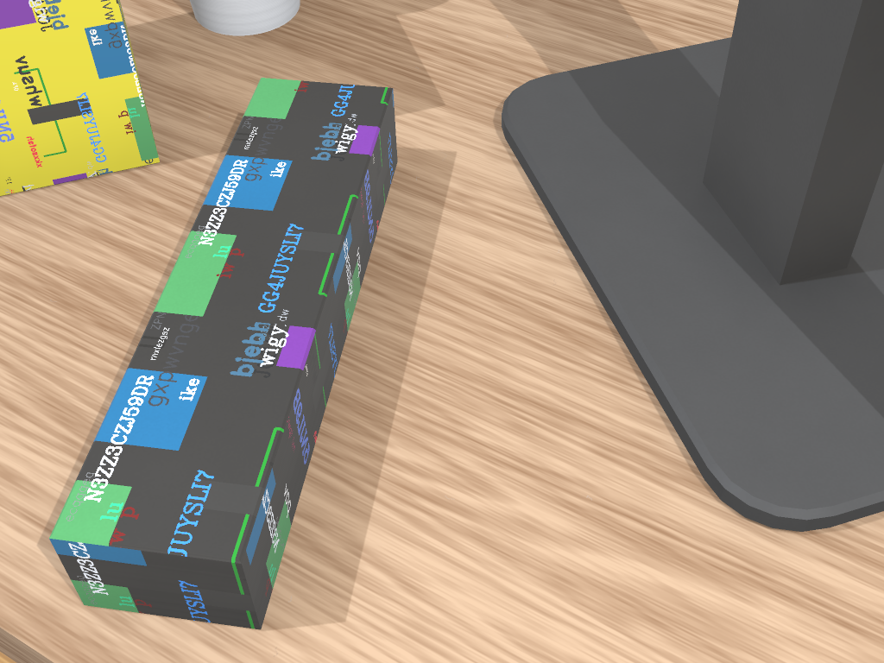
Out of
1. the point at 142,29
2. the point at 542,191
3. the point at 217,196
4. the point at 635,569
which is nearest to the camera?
the point at 635,569

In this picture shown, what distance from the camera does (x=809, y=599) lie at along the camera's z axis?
0.971 ft

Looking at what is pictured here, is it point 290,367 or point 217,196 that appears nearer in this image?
point 290,367

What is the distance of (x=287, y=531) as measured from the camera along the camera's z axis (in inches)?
12.18

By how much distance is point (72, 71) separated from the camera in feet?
1.272

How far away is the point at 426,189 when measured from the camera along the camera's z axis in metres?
0.413

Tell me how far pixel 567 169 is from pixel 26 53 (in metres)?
0.193

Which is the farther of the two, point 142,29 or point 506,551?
point 142,29

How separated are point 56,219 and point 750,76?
249 mm

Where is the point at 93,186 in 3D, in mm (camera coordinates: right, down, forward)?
(-132, -55, 418)

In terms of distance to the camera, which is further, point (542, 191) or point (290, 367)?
point (542, 191)

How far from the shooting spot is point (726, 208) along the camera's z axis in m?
0.384

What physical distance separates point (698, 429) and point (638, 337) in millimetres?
39

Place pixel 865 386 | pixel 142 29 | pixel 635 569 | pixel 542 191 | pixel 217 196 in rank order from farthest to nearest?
pixel 142 29 → pixel 542 191 → pixel 217 196 → pixel 865 386 → pixel 635 569

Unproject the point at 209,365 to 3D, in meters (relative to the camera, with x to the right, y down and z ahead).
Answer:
(-0.065, 0.010, 0.310)

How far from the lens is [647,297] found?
359 millimetres

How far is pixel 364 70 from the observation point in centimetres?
46.6

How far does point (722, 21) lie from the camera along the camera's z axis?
48.6cm

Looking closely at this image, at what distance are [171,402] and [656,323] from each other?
0.499 feet

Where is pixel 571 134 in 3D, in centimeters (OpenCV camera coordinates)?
(4.9, -7.5, 41.8)

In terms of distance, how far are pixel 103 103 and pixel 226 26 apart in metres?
0.101

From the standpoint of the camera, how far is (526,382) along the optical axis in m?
0.349

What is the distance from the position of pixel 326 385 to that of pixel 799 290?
15.6 cm
